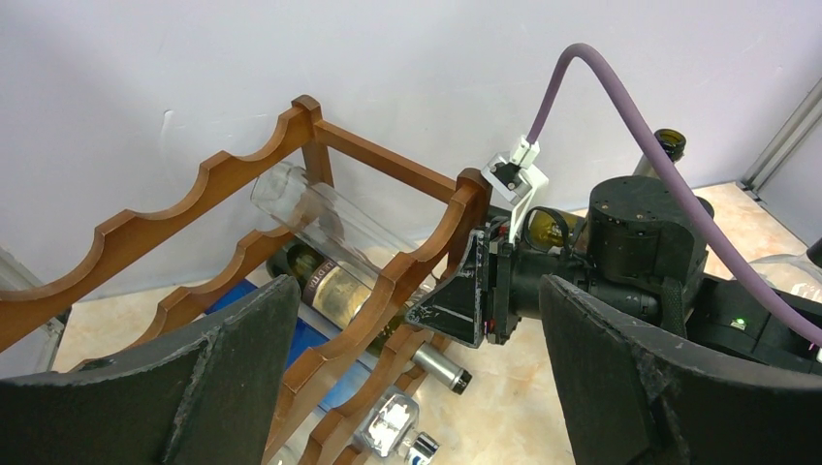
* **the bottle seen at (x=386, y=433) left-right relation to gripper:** left
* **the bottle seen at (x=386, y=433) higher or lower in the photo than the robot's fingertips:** lower
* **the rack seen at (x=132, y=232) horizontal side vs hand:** left
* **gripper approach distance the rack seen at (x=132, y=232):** 13 cm
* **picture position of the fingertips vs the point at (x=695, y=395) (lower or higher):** higher
